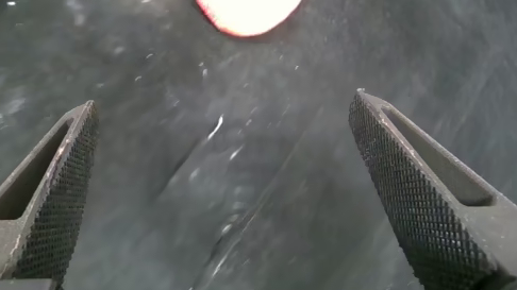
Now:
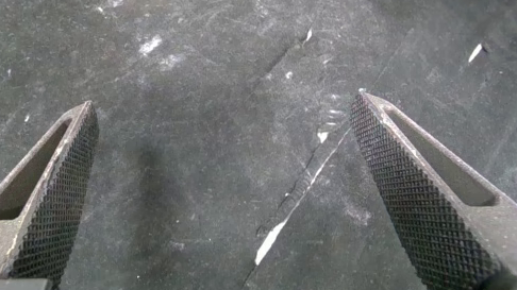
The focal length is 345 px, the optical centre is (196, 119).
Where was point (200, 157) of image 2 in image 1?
[102, 267]
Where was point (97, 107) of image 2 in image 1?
out of view
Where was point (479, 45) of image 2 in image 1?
hidden
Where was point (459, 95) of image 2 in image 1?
[360, 168]
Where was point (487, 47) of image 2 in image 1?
hidden
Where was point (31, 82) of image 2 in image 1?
out of view
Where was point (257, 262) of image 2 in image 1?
out of view
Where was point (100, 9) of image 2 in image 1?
out of view
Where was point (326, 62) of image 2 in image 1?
[233, 150]
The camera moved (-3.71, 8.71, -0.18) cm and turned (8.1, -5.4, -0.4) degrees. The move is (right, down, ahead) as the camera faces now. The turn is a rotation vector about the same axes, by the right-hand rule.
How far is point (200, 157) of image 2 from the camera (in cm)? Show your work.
Match in image 1: (102, 267)
Lens distortion: small
Corrected for the turn = (102, 267) rotated by (-8.1, 5.4, 0.4) degrees = (129, 324)
Disparity in y = 324 - 157 = 167 px
Pixels from centre = 324 - 119 = 205 px
Depth = (focal length * move down - pixels from centre * move ahead) / disparity = (345 * 8.71 - 205 * (-0.18)) / 167 = (3004.95 - (-36.9)) / 167 = 3041.85 / 167 = 18.2 cm
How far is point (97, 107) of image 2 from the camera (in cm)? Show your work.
Match in image 1: out of view, so can't triangulate
Depth by eye ~ 17.6 cm
